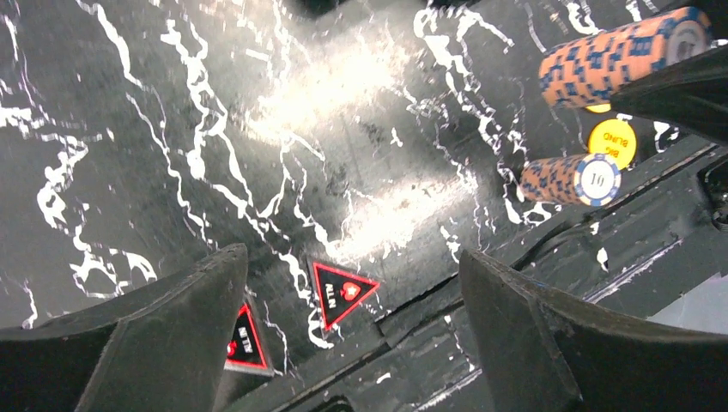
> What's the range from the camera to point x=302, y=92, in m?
0.295
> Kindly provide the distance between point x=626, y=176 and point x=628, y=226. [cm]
5.0
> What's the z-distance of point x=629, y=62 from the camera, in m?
0.178
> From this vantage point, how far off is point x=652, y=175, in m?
0.365
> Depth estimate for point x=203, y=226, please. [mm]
290
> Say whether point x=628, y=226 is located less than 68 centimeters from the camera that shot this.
yes
